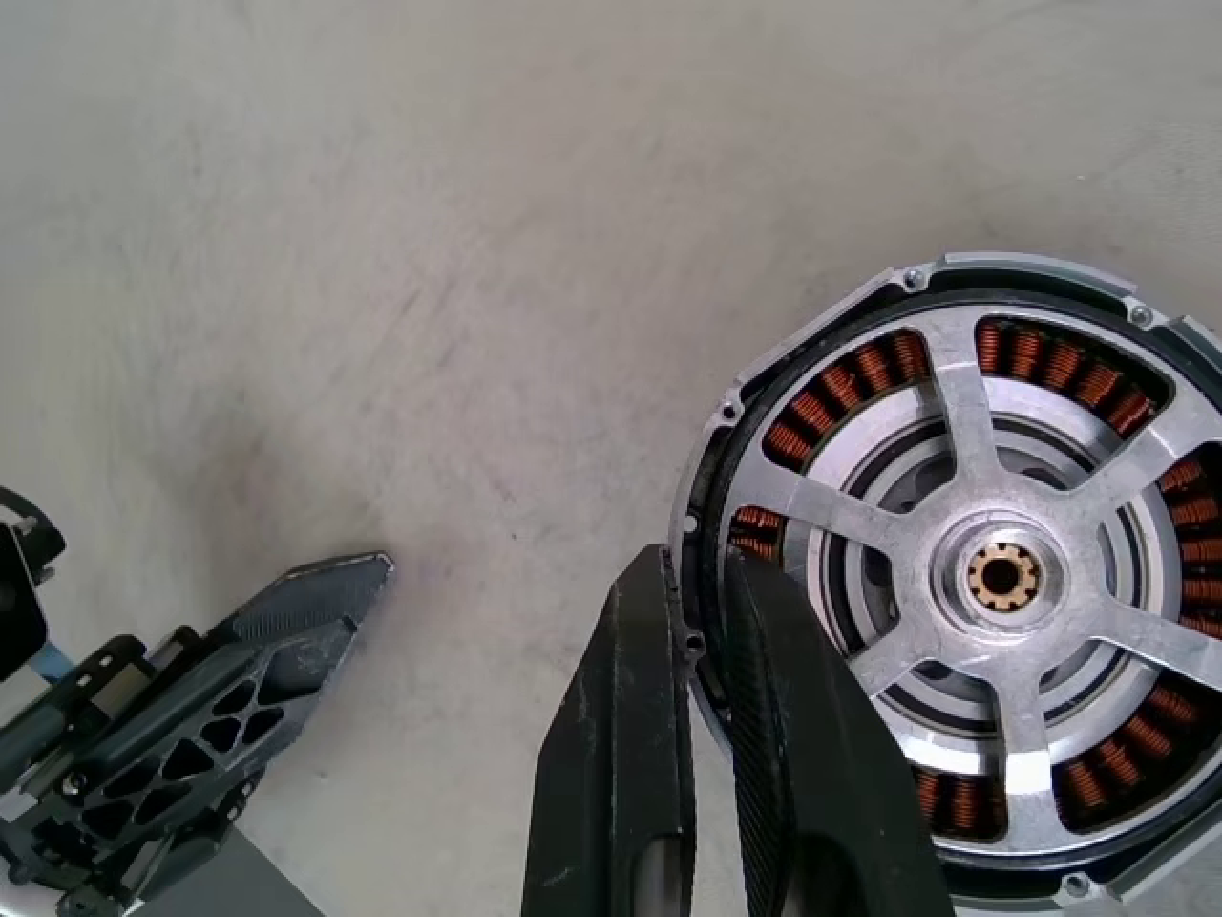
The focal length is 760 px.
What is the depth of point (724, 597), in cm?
9.3
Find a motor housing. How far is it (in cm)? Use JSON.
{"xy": [764, 411], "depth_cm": 10.4}
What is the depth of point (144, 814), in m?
0.170
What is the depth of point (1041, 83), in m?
0.135
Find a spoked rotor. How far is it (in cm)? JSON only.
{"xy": [999, 572], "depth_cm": 9.5}
